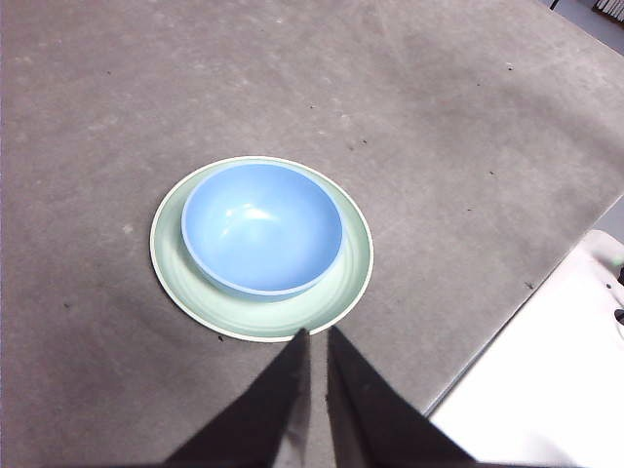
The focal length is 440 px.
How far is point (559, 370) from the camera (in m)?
0.414
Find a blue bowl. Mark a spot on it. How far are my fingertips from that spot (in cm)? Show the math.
Where the fingertips would meet: pixel (322, 340), depth ≈ 12.3 cm
Blue bowl: pixel (263, 228), depth ≈ 43.7 cm
Ahead = object depth − fingertip depth = 43.7 − 12.3 = 31.4 cm
Right of the fingertips ≈ -5.6 cm
Down from the fingertips ≈ -3.6 cm
Total distance = √(ahead² + right² + down²) = √(31.4² + (-5.6)² + (-3.6)²) = 32.1 cm
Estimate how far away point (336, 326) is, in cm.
39.6
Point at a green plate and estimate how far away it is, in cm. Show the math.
Location: (237, 317)
Edge pixels: (150, 249), (371, 249)
Span in the image = 371 − 150 = 221 px
Physical span ≈ 20.4 cm
Depth = focal length × physical span / span in the image = 440 × 20.4 / 221 = 40.6 cm
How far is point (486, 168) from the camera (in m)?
0.559
